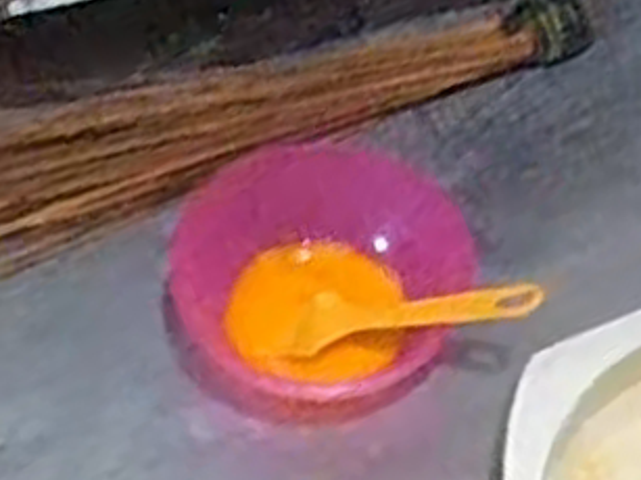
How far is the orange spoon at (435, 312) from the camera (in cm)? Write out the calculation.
Opposite edges: (291, 337), (544, 289)
Real span across the line of sight ≈ 11.9 cm
Span in pixels = sqrt((544 - 291)^2 + (337 - 289)^2) = 258 px
Focal length ≈ 1440 px
Distance from the camera = focal length * real span / span in pixels = 1440 * 11.9 / 258 = 66.4 cm
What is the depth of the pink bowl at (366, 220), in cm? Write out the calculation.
Opposite edges: (164, 280), (480, 280)
Real span across the line of sight ≈ 15.2 cm
Span in pixels = 480 - 164 = 316 px
Distance from the camera = focal length * real span / span in pixels = 1440 * 15.2 / 316 = 69.3 cm
